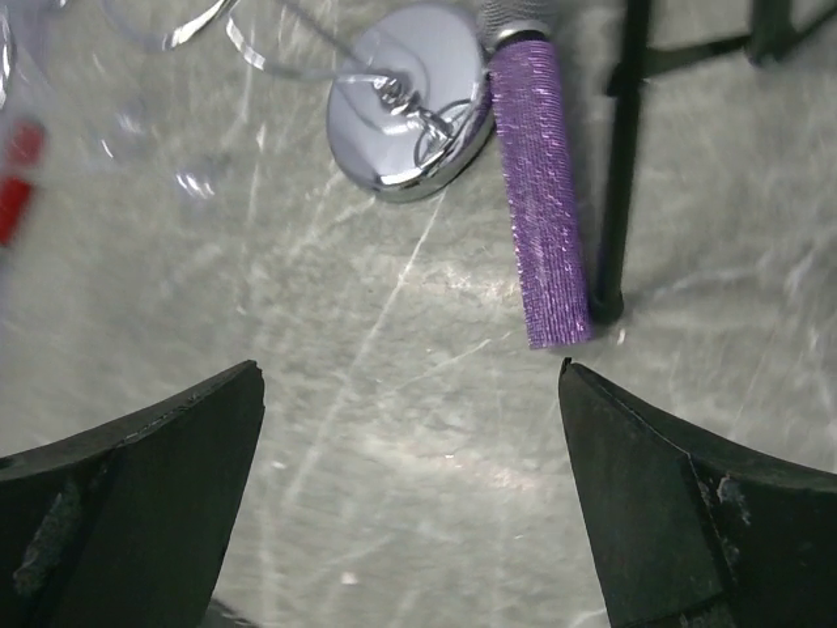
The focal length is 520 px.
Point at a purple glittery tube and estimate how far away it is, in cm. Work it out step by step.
Pixel: (525, 66)
Edge pixels: (519, 43), (559, 345)
Size in pixels = sqrt((559 - 519)^2 + (345 - 43)^2) = 305 px
Physical size ≈ 18.1 cm
Depth = focal length * physical size / size in pixels = 520 * 18.1 / 305 = 30.9 cm
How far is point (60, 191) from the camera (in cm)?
66.7
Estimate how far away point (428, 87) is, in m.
0.363
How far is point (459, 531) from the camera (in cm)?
33.8
